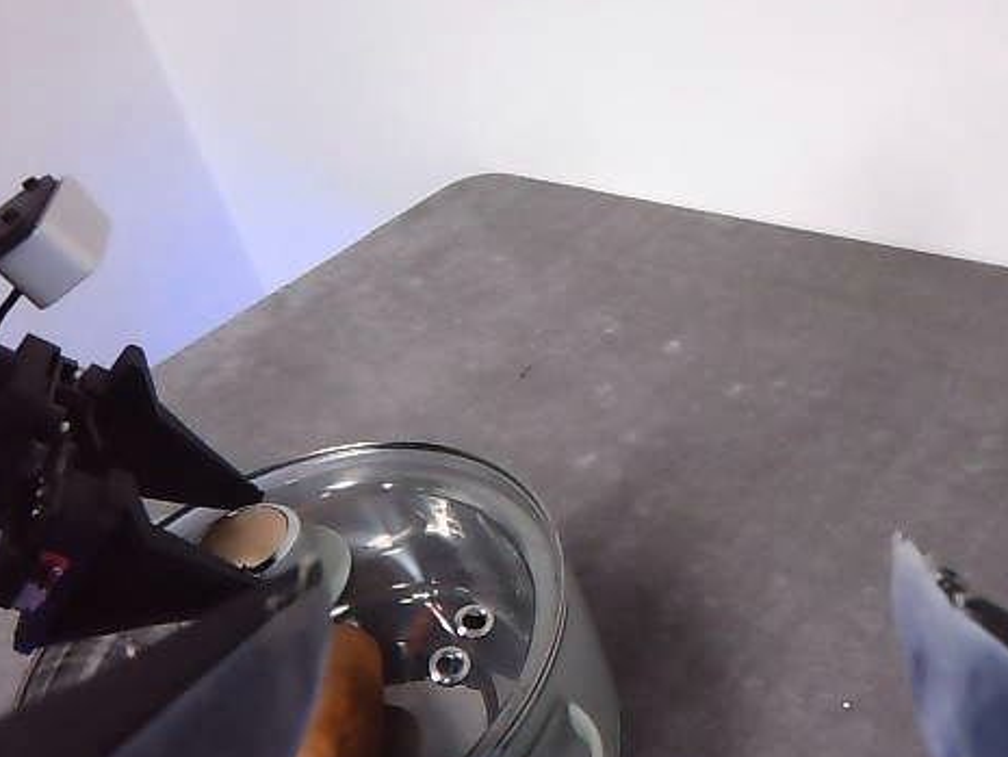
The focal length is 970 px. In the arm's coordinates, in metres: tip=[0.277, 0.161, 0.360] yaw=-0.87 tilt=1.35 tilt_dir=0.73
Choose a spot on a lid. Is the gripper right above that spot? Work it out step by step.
Lid: at (454, 584)
Spot straight below the gripper: below the image
Error right in the image ≈ -0.115 m
Error up in the image ≈ 0.273 m
Image right, in the arm's axes = (cos(yaw), sin(yaw)) = (cos(-0.87), sin(-0.87)) = (0.645, -0.764)
Image up, in the arm's axes = (-sin(yaw), cos(yaw)) = (0.764, 0.645)
Move = error right * image right + error up * image up = -0.115 * (0.645, -0.764) + 0.273 * (0.764, 0.645) = (0.134, 0.264) m
Goal = tip + move = (0.277, 0.161) + (0.134, 0.264) = (0.411, 0.425) m
Distance to move = sqrt(0.134^2 + 0.264^2) = 0.296 m
Lined up (within 0.02 m)? 0.296 >= 0.02, so no
